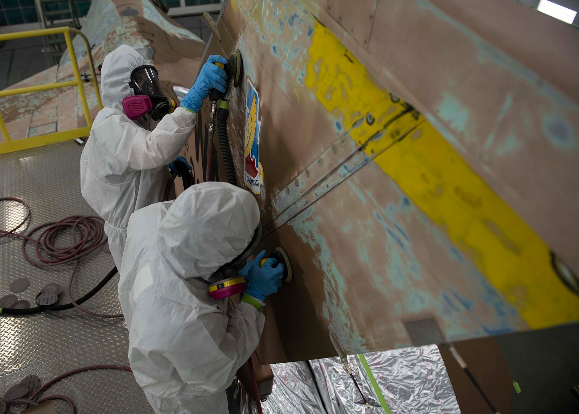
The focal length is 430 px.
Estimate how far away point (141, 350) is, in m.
1.260
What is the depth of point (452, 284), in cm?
84.7
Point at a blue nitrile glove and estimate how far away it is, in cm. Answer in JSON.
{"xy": [206, 83], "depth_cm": 154.9}
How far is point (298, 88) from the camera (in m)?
1.162
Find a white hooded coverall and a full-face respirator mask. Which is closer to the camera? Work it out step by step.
White hooded coverall: at (183, 302), depth ≈ 127.8 cm
Full-face respirator mask: at (147, 95), depth ≈ 179.4 cm
Comparison: 127.8 < 179.4
Closer: white hooded coverall
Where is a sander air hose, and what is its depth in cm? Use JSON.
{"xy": [225, 145], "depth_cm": 164.5}
